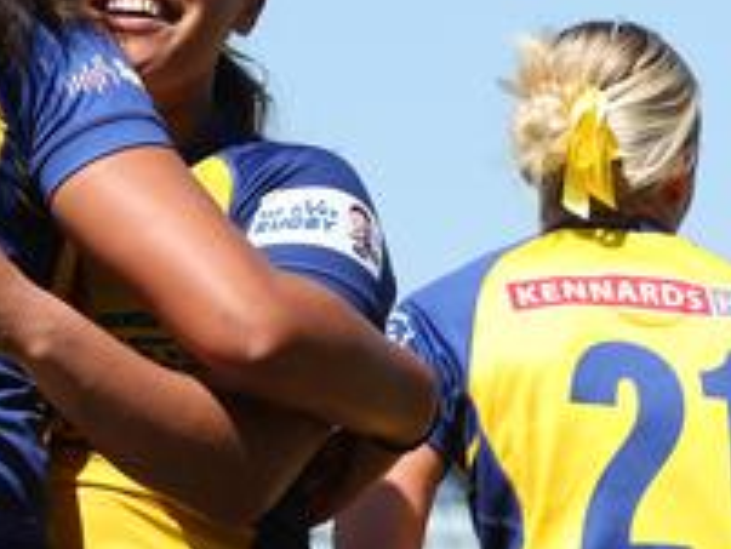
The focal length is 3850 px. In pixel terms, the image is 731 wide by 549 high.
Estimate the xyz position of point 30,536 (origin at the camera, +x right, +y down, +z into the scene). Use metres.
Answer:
(-0.35, 0.28, 4.07)

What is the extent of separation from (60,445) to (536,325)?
4.21 feet

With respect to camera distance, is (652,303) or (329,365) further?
(652,303)

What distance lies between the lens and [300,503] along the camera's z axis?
4.41 meters

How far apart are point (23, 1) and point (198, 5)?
0.52 meters

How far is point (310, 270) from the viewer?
14.1 feet

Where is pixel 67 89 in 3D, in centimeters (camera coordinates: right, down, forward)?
(-31, -19, 405)

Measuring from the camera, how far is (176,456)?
410cm

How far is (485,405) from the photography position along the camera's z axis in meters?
5.45

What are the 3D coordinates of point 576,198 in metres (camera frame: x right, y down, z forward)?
(0.30, -0.11, 5.51)

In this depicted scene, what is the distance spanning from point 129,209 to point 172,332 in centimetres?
16

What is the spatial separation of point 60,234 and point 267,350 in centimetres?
30

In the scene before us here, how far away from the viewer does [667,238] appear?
5.56 metres

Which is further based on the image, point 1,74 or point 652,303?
point 652,303

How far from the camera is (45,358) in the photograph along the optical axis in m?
3.97

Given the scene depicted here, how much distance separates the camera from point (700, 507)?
17.5 feet

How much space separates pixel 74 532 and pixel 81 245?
0.41 m

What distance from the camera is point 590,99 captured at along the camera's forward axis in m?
5.47

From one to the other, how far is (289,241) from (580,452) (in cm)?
116

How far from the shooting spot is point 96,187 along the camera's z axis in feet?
13.1
